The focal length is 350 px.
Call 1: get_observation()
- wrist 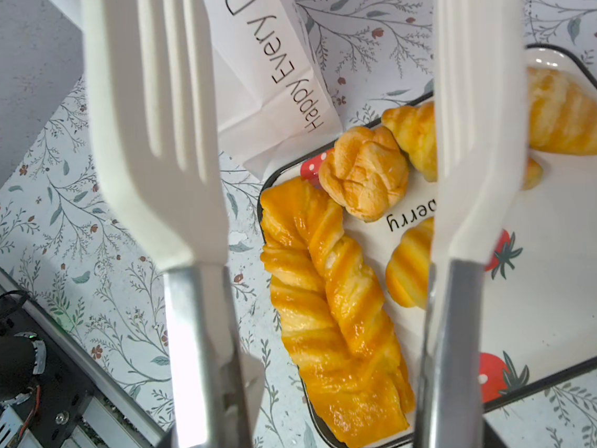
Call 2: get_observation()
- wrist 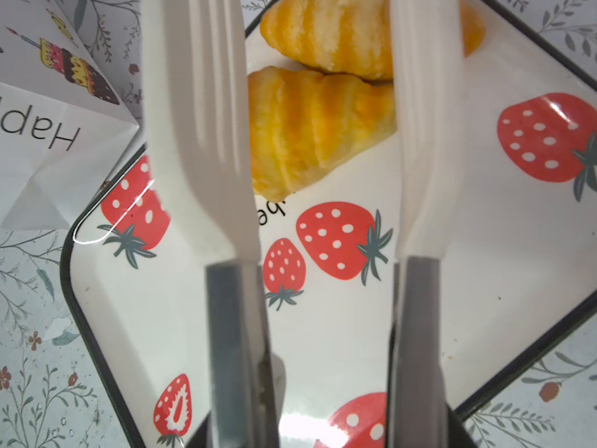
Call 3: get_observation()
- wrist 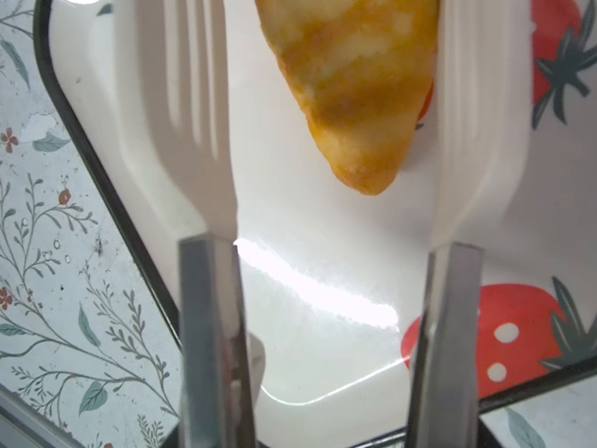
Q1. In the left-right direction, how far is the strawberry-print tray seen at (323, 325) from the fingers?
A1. Close to 0.2cm to the left.

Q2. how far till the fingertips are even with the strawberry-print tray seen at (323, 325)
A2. Around 6.4cm to go.

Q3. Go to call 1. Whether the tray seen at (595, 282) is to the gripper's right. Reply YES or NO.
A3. YES

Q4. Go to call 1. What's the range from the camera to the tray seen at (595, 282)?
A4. Around 29.1cm.

